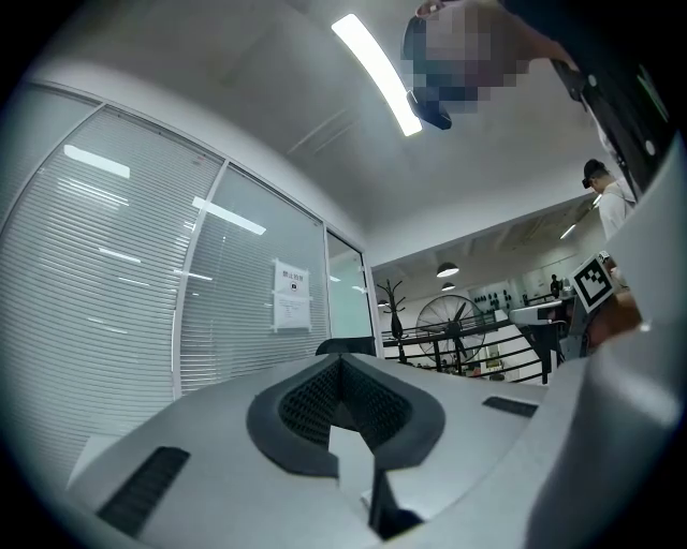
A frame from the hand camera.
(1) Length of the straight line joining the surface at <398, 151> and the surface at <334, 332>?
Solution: 2.62 m
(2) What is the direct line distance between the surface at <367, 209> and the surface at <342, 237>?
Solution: 1.13 m
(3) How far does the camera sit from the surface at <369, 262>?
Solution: 2.49 m
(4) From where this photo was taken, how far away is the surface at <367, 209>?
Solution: 2.76 m
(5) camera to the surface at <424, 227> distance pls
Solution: 2.12 m
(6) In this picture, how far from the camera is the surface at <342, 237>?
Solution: 2.00 m
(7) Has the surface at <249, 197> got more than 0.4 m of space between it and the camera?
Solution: yes
